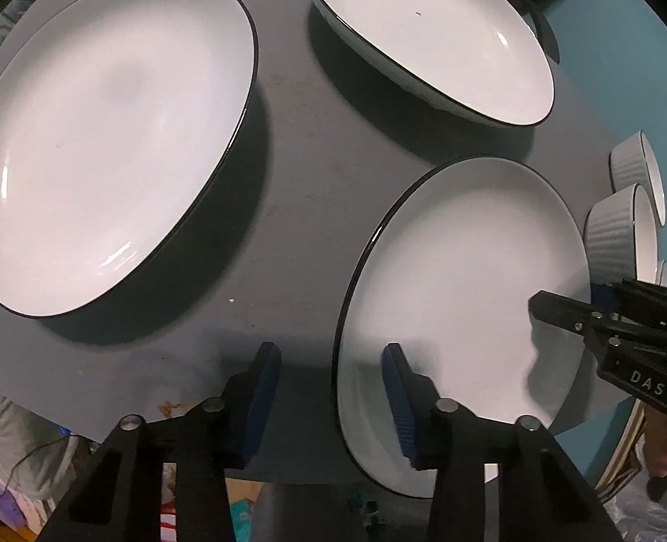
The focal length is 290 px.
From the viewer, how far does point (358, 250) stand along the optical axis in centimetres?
11.5

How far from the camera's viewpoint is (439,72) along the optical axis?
11.4 centimetres

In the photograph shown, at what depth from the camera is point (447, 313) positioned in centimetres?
12.4

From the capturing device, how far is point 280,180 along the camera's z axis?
0.107 metres

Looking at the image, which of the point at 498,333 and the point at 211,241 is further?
the point at 498,333

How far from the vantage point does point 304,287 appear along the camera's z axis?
0.363ft

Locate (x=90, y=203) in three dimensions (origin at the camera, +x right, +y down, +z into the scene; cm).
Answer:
(-9.8, -2.8, 8.5)

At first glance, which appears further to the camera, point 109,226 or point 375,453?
point 375,453

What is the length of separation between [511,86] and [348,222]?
123 mm

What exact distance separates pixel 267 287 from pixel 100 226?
0.074 meters

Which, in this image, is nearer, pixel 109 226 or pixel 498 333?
pixel 109 226

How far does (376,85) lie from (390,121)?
0.80 inches

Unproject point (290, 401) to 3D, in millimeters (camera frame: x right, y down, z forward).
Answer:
(-18, 55, 113)

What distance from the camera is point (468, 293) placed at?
12.6 cm

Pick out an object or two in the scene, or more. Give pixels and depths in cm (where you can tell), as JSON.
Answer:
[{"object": "grey table", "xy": [302, 202], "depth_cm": 11.0}, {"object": "white black-rimmed plate", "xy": [468, 287], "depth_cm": 12.6}, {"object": "teal wall", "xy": [615, 74]}]

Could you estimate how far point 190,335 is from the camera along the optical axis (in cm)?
10.1

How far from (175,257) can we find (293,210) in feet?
0.162

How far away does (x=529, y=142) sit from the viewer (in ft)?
0.450
